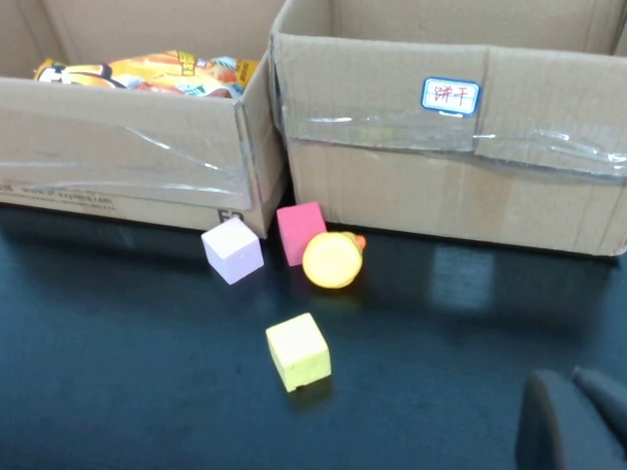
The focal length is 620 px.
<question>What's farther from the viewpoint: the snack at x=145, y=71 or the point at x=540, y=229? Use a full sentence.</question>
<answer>Of the snack at x=145, y=71 and the point at x=540, y=229, the one with the larger depth is the snack at x=145, y=71.</answer>
